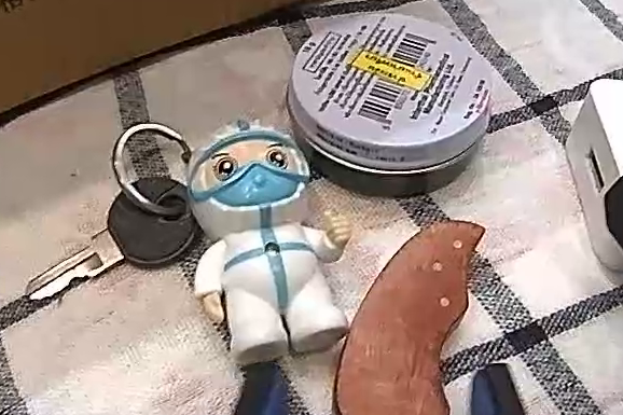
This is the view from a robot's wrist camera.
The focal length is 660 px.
Prompt: After an up-down flip of the picture, where would the key at [111, 249] sit relative to the masked figurine keychain: right or left?
Options: right | left
Response: left

Prompt: If the key at [111, 249] and the masked figurine keychain are sorted by x with reverse=False, which ends up last, the key at [111, 249] or the masked figurine keychain?
Options: the key | the masked figurine keychain
Response: the masked figurine keychain

